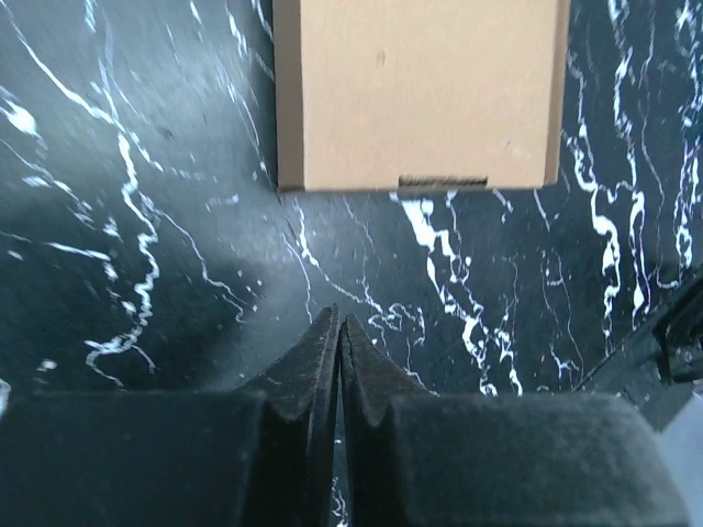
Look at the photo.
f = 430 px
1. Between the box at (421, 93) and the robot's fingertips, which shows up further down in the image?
The robot's fingertips are further down in the image.
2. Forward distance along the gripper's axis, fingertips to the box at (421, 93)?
Something like 7.9 centimeters.
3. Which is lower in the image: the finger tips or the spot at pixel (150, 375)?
The spot at pixel (150, 375) is lower in the image.
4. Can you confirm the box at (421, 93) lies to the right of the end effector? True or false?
True.
